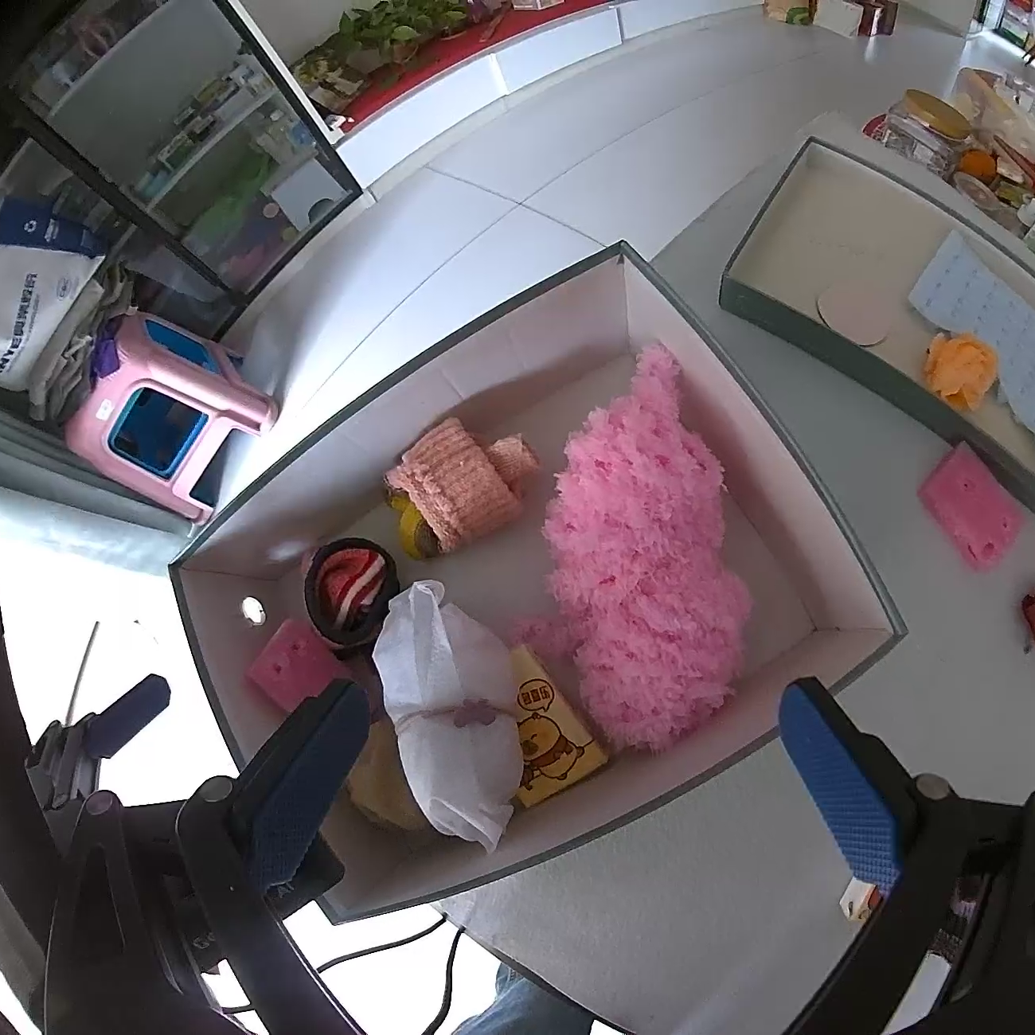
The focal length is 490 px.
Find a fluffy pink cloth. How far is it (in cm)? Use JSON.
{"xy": [654, 609], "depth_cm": 19.1}
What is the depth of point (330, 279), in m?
1.020
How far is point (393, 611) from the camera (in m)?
0.205
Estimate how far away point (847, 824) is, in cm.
7.2
